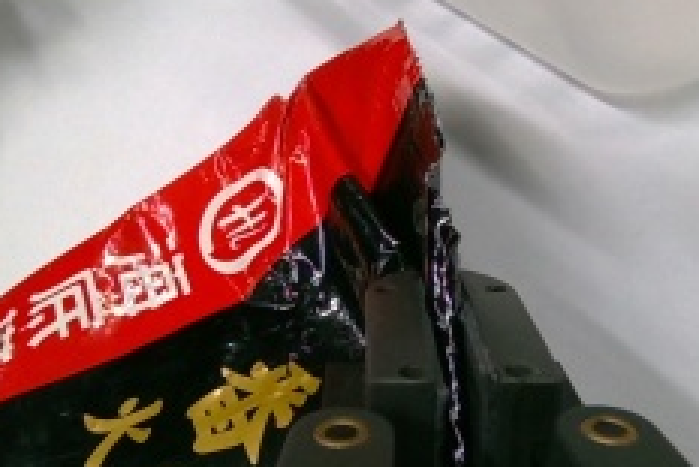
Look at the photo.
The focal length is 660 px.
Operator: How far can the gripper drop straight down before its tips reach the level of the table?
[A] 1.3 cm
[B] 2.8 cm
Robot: [B] 2.8 cm
